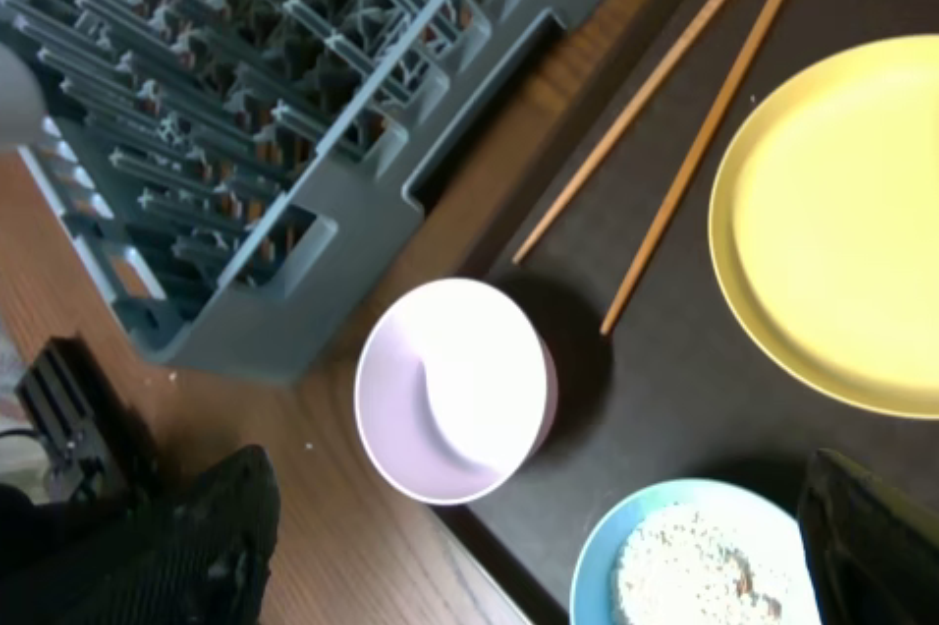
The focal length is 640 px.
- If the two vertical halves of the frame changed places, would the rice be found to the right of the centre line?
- No.
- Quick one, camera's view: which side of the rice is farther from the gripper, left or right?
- Right.
